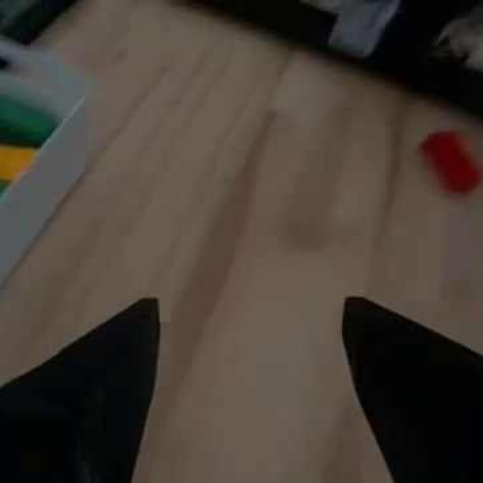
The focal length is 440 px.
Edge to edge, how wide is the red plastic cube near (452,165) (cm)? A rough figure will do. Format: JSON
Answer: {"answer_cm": 4}
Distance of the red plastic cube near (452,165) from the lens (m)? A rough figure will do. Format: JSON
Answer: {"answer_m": 0.43}
